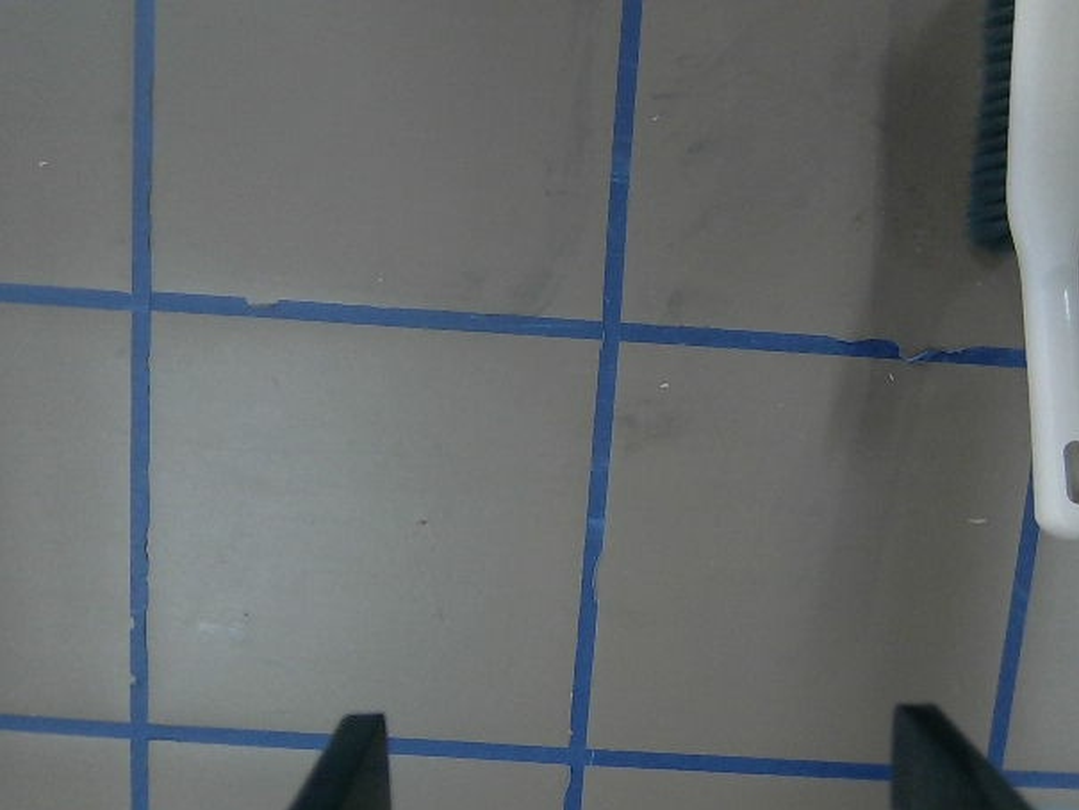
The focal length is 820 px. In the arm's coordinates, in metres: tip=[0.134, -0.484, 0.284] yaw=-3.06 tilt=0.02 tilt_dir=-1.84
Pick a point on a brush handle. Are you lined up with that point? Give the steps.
Brush handle: at (1056, 57)
Going straight down, the gripper lands at: (594, 497)
Offset right in the image ≈ 0.208 m
Offset up in the image ≈ 0.206 m
Image right, in the arm's axes = (cos(yaw), sin(yaw)) = (cos(-3.06), sin(-3.06)) = (-0.997, -0.082)
Image up, in the arm's axes = (-sin(yaw), cos(yaw)) = (0.082, -0.997)
Move = offset right * image right + offset up * image up = 0.208 * (-0.997, -0.082) + 0.206 * (0.082, -0.997) = (-0.190, -0.222) m
Goal = tip + move = (0.134, -0.484) + (-0.190, -0.222) = (-0.056, -0.706) m
Length of the move = sqrt((-0.190)^2 + (-0.222)^2) = 0.292 m
Lined up (within 0.02 m)? 0.292 >= 0.02, so no
